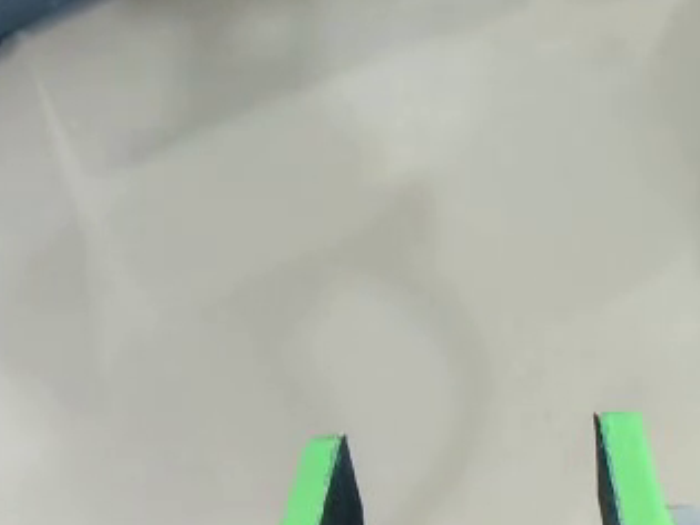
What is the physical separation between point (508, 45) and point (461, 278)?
0.110 meters

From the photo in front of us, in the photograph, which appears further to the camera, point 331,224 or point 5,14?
point 331,224

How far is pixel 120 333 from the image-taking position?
36.0cm

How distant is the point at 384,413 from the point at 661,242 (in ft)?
0.530

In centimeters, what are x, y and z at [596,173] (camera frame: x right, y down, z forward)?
(11.7, -4.2, 36.8)

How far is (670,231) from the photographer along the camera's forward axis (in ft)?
1.243

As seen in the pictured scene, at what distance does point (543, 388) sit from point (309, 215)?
146 mm

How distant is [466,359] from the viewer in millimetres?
382

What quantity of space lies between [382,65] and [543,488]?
0.761ft

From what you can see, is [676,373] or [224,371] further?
[676,373]

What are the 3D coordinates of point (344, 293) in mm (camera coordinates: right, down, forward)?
(-3, 14, 368)

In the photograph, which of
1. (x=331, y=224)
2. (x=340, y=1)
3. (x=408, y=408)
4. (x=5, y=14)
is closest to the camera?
(x=5, y=14)

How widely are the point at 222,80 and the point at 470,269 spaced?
142 millimetres

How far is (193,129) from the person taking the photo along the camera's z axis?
1.124ft

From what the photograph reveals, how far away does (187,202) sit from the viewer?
0.350 meters

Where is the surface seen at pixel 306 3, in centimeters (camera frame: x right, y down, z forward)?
(-2.1, -11.1, 33.5)

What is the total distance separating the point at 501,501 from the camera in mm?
403

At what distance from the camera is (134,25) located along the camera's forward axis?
0.329 metres

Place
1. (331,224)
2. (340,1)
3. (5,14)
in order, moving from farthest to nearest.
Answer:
1. (331,224)
2. (340,1)
3. (5,14)

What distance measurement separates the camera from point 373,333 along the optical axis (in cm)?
37.4

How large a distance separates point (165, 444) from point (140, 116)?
15.3 cm

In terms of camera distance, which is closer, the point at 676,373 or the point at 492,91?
the point at 492,91

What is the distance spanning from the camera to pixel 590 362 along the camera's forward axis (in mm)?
390
